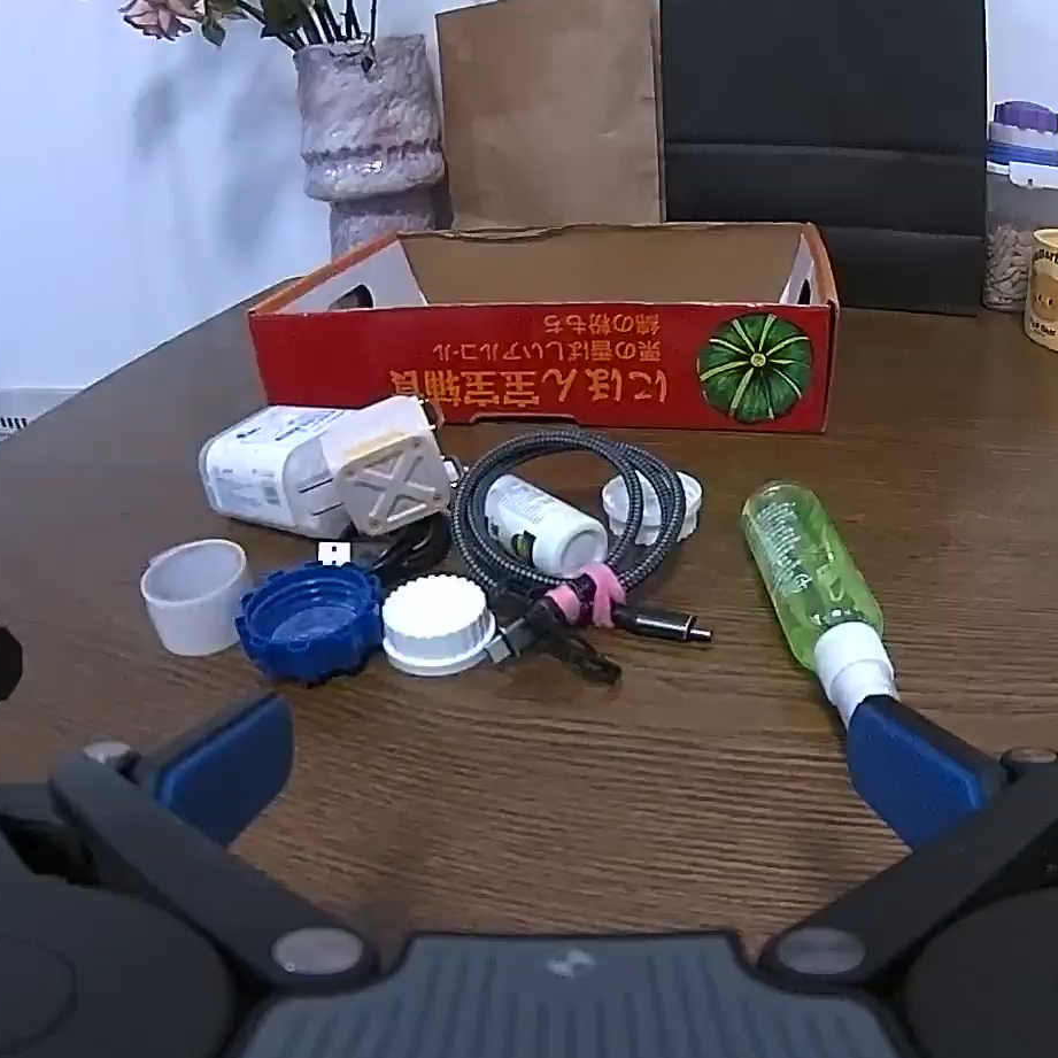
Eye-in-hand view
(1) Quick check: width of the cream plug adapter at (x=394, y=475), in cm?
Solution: That'd be about 4.3 centimetres.
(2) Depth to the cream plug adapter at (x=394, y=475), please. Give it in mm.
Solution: Estimated at 328 millimetres.
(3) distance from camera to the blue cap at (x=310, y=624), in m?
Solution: That's 0.297 metres.
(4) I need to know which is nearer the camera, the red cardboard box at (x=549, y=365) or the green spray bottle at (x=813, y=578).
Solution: The green spray bottle is closer to the camera.
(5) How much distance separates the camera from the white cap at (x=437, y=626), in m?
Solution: 0.287 metres, roughly.
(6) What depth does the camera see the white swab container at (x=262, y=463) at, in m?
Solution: Roughly 0.359 metres from the viewpoint.
